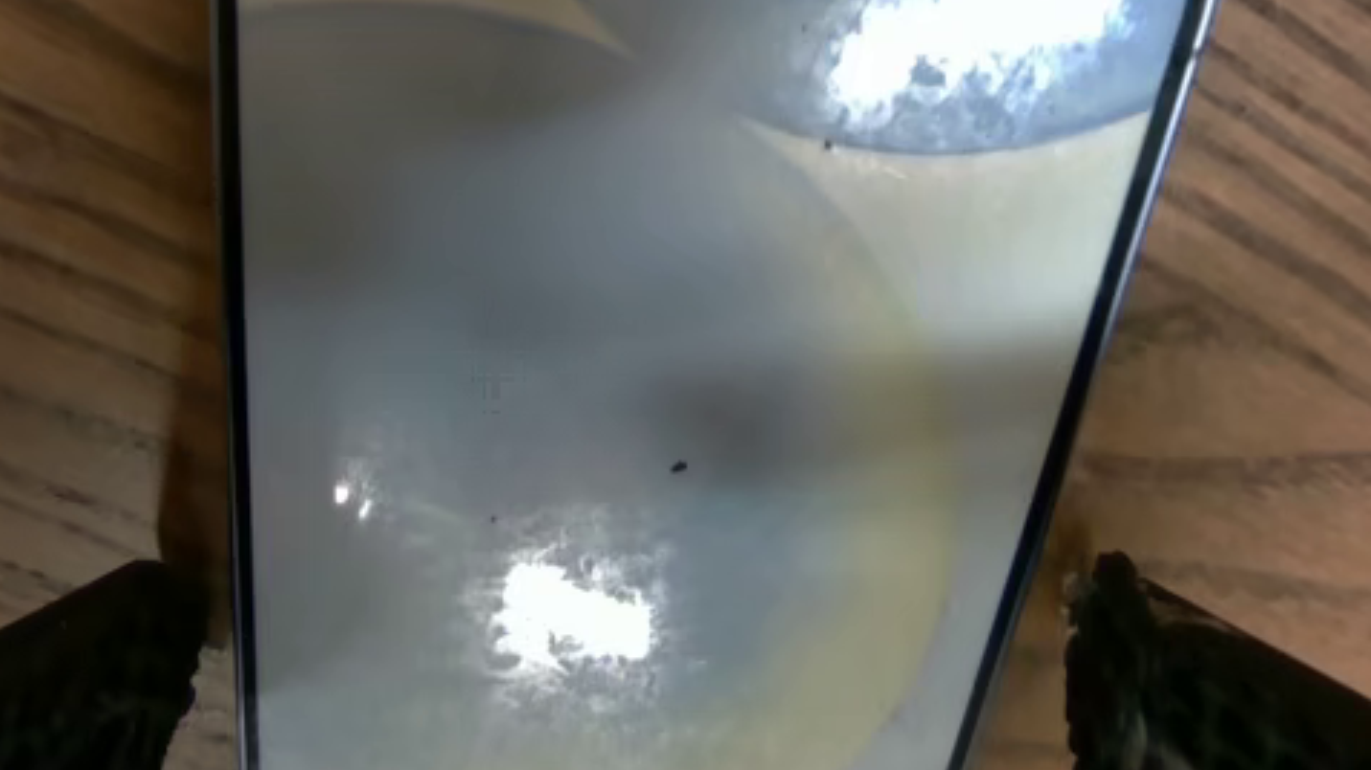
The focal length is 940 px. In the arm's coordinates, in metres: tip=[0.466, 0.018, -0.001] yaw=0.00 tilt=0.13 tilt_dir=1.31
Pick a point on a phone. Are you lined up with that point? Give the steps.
Phone: pixel (702, 81)
Going straight down, the gripper lands at: (634, 616)
Error right in the image: about 0.005 m
Error up in the image: about 0.054 m
Image right, in the arm's axes = (cos(yaw), sin(yaw)) = (cos(0.00), sin(0.00)) = (1.000, 0.000)
Image up, in the arm's axes = (-sin(yaw), cos(yaw)) = (0.000, 1.000)
Move = error right * image right + error up * image up = 0.005 * (1.000, 0.000) + 0.054 * (0.000, 1.000) = (0.005, 0.054) m
New position = tip + move = (0.466, 0.018) + (0.005, 0.054) = (0.471, 0.072) m
Distance to move = sqrt(0.005^2 + 0.054^2) = 0.054 m
Lined up (within 0.02 m)? 0.054 >= 0.02, so no
